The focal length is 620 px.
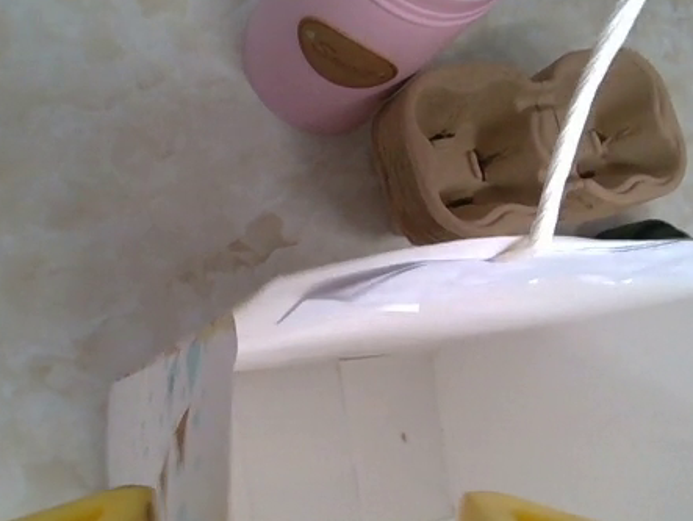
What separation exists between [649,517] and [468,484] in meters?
0.144

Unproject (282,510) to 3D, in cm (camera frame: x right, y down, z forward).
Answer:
(-3.8, 14.7, 35.2)

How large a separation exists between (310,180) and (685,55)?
15.94 inches

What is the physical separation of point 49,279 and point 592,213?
32.7 centimetres

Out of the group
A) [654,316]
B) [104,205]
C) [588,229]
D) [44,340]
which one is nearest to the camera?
[654,316]

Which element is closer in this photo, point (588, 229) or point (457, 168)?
point (457, 168)

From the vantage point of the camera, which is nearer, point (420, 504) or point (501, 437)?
point (501, 437)

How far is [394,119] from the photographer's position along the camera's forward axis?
0.356 metres

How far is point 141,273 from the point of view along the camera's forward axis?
0.349m

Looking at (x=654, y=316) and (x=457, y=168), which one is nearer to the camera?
(x=654, y=316)

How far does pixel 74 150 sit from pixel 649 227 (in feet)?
1.305

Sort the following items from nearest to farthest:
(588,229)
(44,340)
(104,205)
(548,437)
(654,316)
(654,316) < (548,437) < (44,340) < (104,205) < (588,229)

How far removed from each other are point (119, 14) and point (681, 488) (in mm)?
382

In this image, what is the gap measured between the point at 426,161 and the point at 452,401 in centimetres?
15.1

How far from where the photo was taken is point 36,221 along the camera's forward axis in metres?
0.331

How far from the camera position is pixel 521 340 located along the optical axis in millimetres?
330

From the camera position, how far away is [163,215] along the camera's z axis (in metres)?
0.362

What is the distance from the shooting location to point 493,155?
405 millimetres

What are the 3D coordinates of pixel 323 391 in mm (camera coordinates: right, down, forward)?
(-15, 81, 378)

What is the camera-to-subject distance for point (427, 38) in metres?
0.311

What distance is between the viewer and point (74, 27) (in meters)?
0.363

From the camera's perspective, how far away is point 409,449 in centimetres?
39.3

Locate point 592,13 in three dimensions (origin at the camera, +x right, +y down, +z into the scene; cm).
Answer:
(20.9, -21.1, 55.1)
